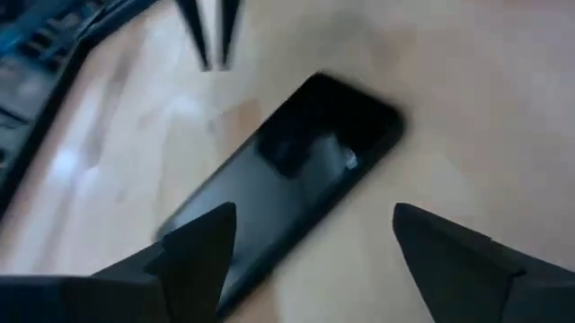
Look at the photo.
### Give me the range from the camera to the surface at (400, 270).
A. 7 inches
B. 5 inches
B.

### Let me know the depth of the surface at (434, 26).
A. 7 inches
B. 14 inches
A.

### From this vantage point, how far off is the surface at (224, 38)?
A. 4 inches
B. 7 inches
B.

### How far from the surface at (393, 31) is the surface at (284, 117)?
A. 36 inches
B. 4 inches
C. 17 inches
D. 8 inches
B.

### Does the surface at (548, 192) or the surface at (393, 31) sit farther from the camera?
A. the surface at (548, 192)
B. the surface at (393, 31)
B.

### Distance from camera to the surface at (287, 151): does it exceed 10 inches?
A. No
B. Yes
A.

